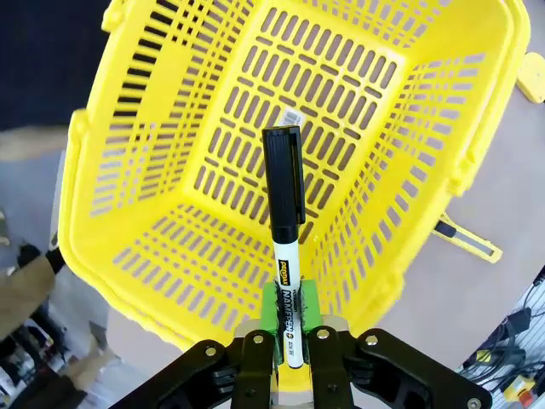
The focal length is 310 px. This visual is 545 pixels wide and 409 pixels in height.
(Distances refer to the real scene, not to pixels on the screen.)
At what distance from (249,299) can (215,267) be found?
0.05 meters

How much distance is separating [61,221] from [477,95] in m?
0.33

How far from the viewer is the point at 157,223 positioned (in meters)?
0.33

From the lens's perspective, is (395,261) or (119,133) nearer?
(395,261)

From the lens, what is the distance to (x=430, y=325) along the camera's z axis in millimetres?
395

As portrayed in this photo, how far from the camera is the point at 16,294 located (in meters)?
1.15

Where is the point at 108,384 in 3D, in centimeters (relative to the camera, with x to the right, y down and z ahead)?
(-141.5, 155.8, 210.6)

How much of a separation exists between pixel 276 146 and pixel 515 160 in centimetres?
36.9

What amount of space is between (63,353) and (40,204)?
4.565ft

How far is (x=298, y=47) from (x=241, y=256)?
0.812 ft

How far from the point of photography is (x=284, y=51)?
326mm

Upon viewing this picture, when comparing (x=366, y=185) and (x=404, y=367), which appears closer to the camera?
(x=404, y=367)

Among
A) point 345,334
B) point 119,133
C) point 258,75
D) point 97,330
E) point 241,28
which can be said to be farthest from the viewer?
point 97,330

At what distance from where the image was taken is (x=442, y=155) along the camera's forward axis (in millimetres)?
174

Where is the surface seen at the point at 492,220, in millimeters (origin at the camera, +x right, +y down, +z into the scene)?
(294, 19, 334)

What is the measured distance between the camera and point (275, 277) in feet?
1.11

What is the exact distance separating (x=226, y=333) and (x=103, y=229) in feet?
0.51

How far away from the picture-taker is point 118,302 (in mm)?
238

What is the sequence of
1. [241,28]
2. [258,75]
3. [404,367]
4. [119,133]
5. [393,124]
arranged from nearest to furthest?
[404,367] → [119,133] → [393,124] → [241,28] → [258,75]

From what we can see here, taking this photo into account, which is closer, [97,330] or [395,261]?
[395,261]

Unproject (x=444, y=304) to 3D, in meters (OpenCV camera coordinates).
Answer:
(0.251, 0.142, 0.382)

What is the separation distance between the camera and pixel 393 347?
91mm

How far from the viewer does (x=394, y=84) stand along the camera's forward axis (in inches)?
12.24
